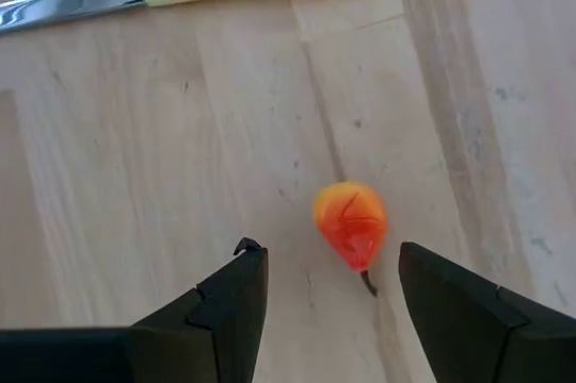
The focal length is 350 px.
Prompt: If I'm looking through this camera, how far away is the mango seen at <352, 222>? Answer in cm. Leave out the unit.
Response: 12.5

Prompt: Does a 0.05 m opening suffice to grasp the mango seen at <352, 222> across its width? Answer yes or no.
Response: yes

